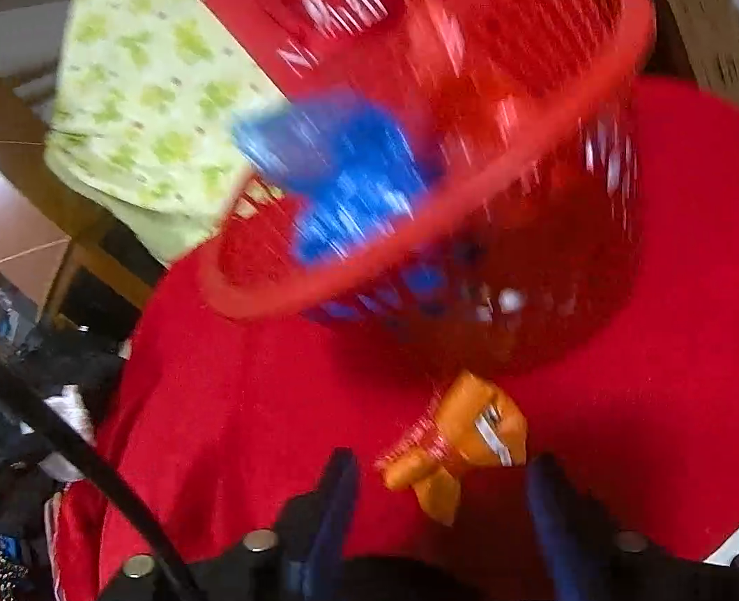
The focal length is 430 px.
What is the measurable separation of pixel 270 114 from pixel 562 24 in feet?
0.530

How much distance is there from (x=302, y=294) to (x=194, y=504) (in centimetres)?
36.6

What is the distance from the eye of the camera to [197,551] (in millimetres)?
320

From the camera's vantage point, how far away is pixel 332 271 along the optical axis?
0.108m

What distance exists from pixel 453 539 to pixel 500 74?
0.275 meters

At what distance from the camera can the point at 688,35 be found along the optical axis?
31.0 centimetres

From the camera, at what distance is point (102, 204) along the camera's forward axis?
4.012 feet

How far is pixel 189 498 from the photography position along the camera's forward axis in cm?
38.9

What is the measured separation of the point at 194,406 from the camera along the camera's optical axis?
0.539 m

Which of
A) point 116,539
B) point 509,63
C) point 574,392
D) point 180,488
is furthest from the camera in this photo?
point 116,539

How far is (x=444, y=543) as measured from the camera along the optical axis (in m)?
0.179

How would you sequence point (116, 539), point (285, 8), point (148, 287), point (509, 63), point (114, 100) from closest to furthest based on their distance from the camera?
point (509, 63) < point (285, 8) < point (116, 539) < point (114, 100) < point (148, 287)

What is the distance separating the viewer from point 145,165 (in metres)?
1.133

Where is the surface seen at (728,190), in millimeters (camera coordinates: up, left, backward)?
(75, -211, -186)

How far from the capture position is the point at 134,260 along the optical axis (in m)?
1.270

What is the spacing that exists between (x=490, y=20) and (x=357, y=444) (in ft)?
0.920

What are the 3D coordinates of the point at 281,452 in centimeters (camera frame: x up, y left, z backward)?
(-11.4, 7.1, -31.2)

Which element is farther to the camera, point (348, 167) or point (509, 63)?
point (509, 63)

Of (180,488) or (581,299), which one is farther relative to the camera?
(180,488)

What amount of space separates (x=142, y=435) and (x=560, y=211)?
0.806m

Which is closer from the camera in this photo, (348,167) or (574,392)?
(348,167)

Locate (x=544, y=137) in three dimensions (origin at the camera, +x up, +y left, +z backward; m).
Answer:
(0.037, -0.037, -0.086)

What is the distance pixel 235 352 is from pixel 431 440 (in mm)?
391
